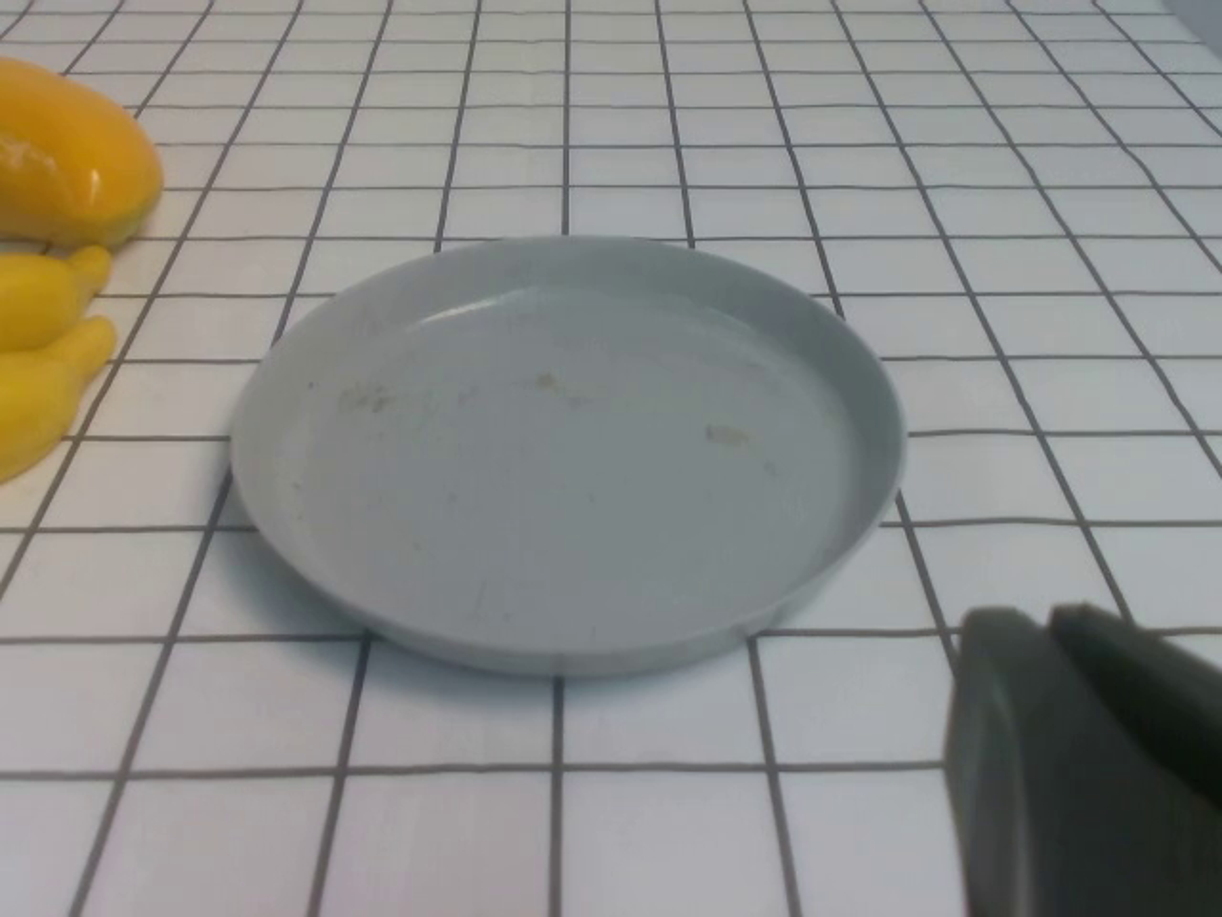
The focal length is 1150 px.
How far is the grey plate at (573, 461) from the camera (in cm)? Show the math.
Real span ≈ 19.0 cm
Edge pixels: (231, 456), (904, 456)
Apparent span = 904 - 231 = 673 px
Depth = focal length × real span / apparent span = 1150 × 19.0 / 673 = 32.5 cm
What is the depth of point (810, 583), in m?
0.293
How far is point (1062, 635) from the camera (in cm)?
11.1
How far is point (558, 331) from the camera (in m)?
0.405
